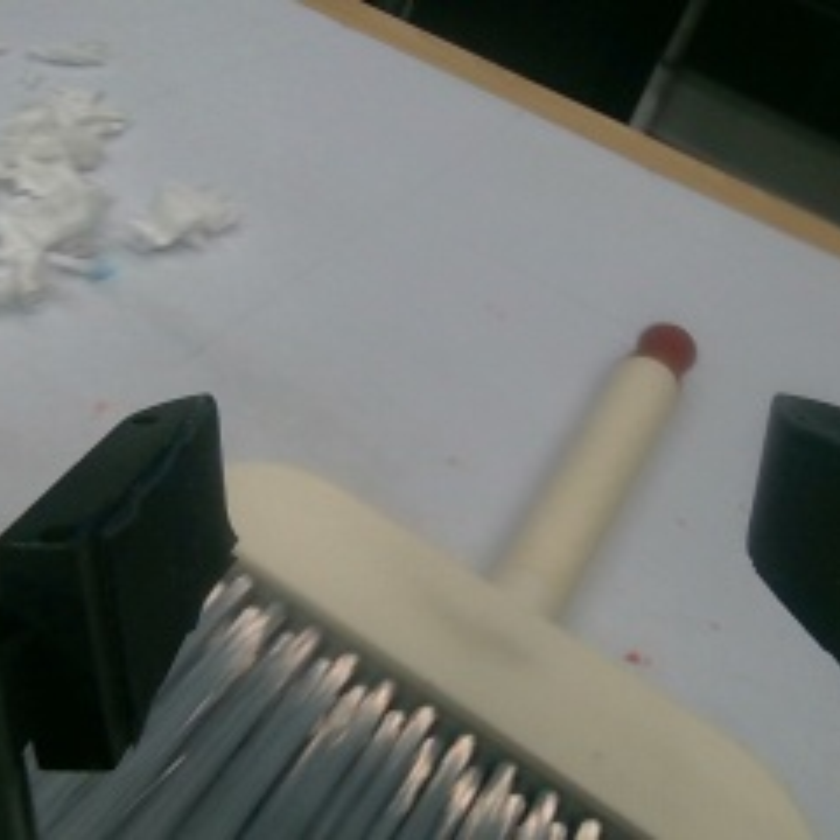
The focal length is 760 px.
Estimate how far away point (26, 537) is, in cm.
6.5
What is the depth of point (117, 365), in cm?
22.3
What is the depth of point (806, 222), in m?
0.451
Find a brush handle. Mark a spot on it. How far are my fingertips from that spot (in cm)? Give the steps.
Where the fingertips would meet: pixel (489, 464), depth ~ 11.2 cm
Brush handle: pixel (575, 505), depth ~ 22.8 cm
Ahead = object depth - fingertip depth = 22.8 - 11.2 = 11.6 cm
Right of the fingertips ~ 3.5 cm
Down from the fingertips ~ 1.9 cm
Straight-line distance = sqrt(ahead**2 + right**2 + down**2) = sqrt(11.6**2 + 3.5**2 + 1.9**2) = 12.3 cm
